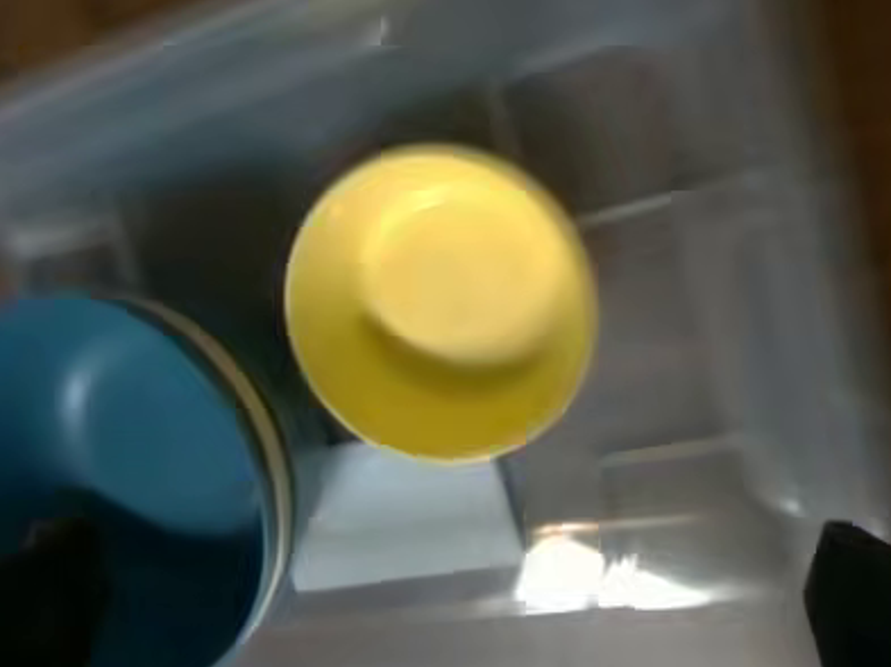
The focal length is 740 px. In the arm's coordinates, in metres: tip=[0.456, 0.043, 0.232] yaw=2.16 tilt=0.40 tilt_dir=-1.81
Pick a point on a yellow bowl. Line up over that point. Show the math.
Yellow bowl: at (440, 307)
Spot straight below the gripper: (592, 329)
Gap right in the image: about -0.069 m
Gap up in the image: about 0.003 m
Image right, in the arm's axes = (cos(yaw), sin(yaw)) = (cos(2.16), sin(2.16)) = (-0.556, 0.831)
Image up, in the arm's axes = (-sin(yaw), cos(yaw)) = (-0.831, -0.556)
Move = gap right * image right + gap up * image up = -0.069 * (-0.556, 0.831) + 0.003 * (-0.831, -0.556) = (0.036, -0.059) m
Target = tip + move = (0.456, 0.043) + (0.036, -0.059) = (0.492, -0.016) m
Distance to move = sqrt(0.036^2 + (-0.059)^2) = 0.069 m
Lined up to begin with (within 0.02 m)? 0.069 >= 0.02, so no
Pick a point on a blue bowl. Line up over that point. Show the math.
Blue bowl: at (100, 466)
Spot straight below the gripper: (592, 329)
Gap right in the image: about -0.239 m
Gap up in the image: about -0.082 m
Image right, in the arm's axes = (cos(yaw), sin(yaw)) = (cos(2.16), sin(2.16)) = (-0.556, 0.831)
Image up, in the arm's axes = (-sin(yaw), cos(yaw)) = (-0.831, -0.556)
Move = gap right * image right + gap up * image up = -0.239 * (-0.556, 0.831) + (-0.082) * (-0.831, -0.556) = (0.201, -0.153) m
Target = tip + move = (0.456, 0.043) + (0.201, -0.153) = (0.657, -0.110) m
Distance to move = sqrt(0.201^2 + (-0.153)^2) = 0.253 m
Lined up to begin with (within 0.02 m)? 0.253 >= 0.02, so no
